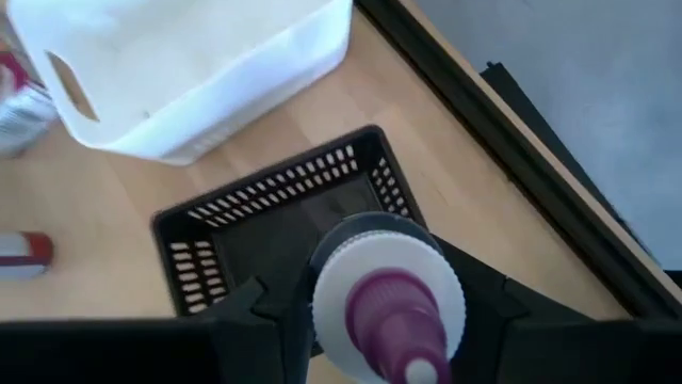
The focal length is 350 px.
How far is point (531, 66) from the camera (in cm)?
110.5
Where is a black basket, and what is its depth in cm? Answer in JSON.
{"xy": [288, 203], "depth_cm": 25.9}
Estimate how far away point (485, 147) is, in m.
0.253
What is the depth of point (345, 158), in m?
0.231
